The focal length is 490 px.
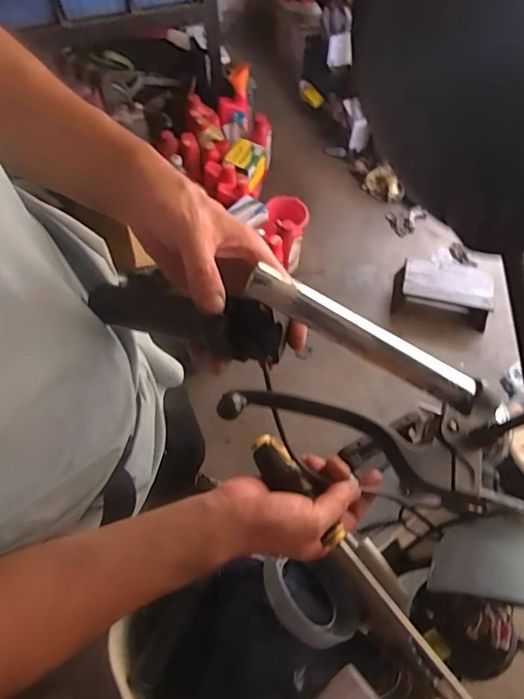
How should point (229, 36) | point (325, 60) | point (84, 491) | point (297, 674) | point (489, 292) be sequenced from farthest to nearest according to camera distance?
point (229, 36), point (325, 60), point (489, 292), point (297, 674), point (84, 491)

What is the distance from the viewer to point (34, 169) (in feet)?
1.18

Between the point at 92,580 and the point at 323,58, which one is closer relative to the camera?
the point at 92,580

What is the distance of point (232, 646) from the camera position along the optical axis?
52.6cm

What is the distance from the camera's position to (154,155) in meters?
0.38

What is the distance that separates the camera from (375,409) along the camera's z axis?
154.1cm

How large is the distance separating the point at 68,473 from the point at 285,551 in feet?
0.57

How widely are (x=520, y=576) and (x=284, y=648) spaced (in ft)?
0.91

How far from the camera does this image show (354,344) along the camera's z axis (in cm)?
31.7

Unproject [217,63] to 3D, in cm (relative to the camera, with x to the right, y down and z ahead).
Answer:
(-17.8, -115.7, 215.0)

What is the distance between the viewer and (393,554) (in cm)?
58.7

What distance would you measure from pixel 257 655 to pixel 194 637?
7.7 centimetres

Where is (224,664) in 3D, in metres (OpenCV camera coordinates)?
(-0.043, 0.362, 0.523)

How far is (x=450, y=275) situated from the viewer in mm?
1743

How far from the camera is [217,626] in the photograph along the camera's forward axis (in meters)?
0.54

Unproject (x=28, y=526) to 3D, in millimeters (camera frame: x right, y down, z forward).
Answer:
(-179, 137, 367)

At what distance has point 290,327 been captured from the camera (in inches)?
14.27

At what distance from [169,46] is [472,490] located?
247.6 cm

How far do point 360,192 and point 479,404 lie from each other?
1.97 meters

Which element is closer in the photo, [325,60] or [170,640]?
[170,640]

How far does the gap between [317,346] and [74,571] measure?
1.36 metres

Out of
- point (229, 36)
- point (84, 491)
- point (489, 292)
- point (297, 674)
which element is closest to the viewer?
point (84, 491)

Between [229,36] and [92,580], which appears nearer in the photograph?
[92,580]
